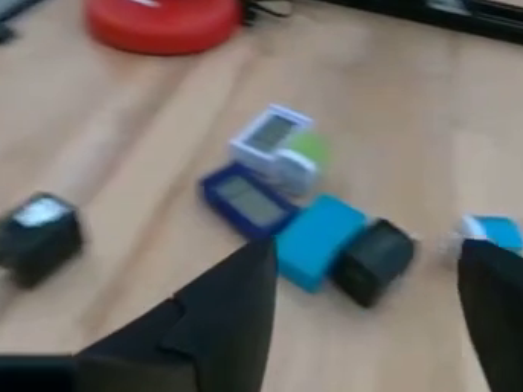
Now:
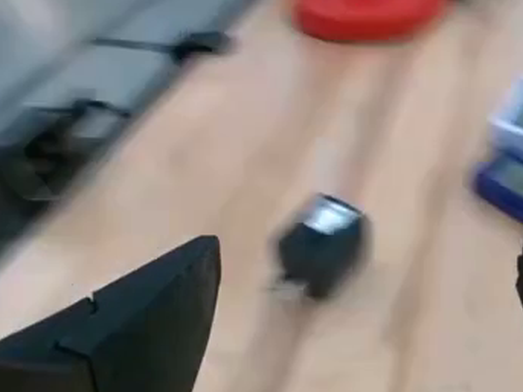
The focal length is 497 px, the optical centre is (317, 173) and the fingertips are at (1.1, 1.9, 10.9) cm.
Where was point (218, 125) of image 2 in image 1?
out of view
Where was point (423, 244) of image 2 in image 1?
[144, 242]
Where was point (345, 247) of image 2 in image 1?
[54, 241]
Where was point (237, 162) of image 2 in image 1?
out of view
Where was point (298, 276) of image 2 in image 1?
[1, 265]
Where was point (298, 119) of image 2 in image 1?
[59, 118]
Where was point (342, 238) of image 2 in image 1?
[49, 232]
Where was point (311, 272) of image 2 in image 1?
[15, 262]
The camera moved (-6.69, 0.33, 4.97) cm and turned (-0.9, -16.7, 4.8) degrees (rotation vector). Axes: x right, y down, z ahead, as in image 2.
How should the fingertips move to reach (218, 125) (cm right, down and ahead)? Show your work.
In image 1: out of view, so can't triangulate
Depth by eye ≈ 35.9 cm
Right of the camera = (x − centre x) × depth / focal length = (218 − 317) × 35.9 / 497 = -7.2 cm
Down from the camera = (y − centre y) × depth / focal length = (125 − 173) × 35.9 / 497 = -3.5 cm
From the fingertips = (right, down, depth) − fingertips = (-7.2, -3.5, 35.9) − (1.1, 1.9, 10.9) = (-8.3, -5.4, 25.0) cm
Between the fingers? no
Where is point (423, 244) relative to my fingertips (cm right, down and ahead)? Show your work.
In image 1: (144, 242)
Lens distortion: small
Without the rotation = (144, 242) rotated by (0.9, 16.7, -4.8) degrees = (301, 238)
Disparity in x = 301 − 423 = -122 px
Pixels from centre = 301 − 317 = -16 px
Depth = (focal length × move right − pixels from centre × move ahead) / disparity = (497 × (-6.69) − (-16) × 4.97) / (-122) = (-3324.93 − (-79.52)) / (-122) = -3245.41 / (-122) = 26.6 cm
Right of the camera = (x − centre x) × depth / focal length = (423 − 317) × 26.6 / 497 = 5.7 cm
Down from the camera = (y − centre y) × depth / focal length = (244 − 173) × 26.6 / 497 = 3.8 cm
From the fingertips = (right, down, depth) − fingertips = (5.7, 3.8, 26.6) − (1.1, 1.9, 10.9) = (4.6, 1.9, 15.7) cm
Between the fingers? no
